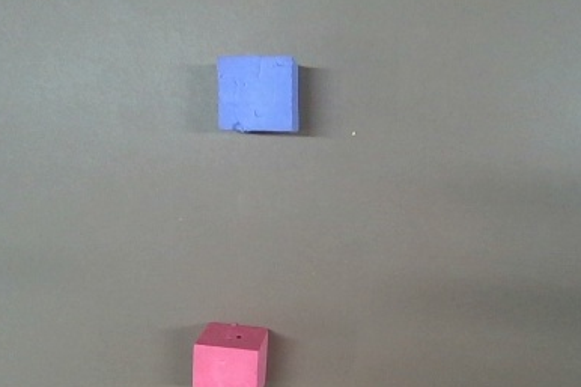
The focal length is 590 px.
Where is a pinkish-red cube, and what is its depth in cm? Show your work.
Pixel: (228, 350)
Endpoints: (192, 361), (266, 369)
Apparent size = √((266 - 192)² + (369 - 361)²) = 74 px
Real size ≈ 6.8 cm
Distance from the camera = focal length · real size / apparent size = 590 · 6.8 / 74 = 54.2 cm
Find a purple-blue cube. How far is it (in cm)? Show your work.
Pixel: (255, 86)
Endpoints: (219, 94), (297, 94)
Apparent size = 297 - 219 = 78 px
Real size ≈ 6.4 cm
Distance from the camera = focal length · real size / apparent size = 590 · 6.4 / 78 = 48.4 cm
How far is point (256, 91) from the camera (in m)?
0.474
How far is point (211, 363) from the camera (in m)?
0.532
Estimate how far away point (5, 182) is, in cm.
56.1
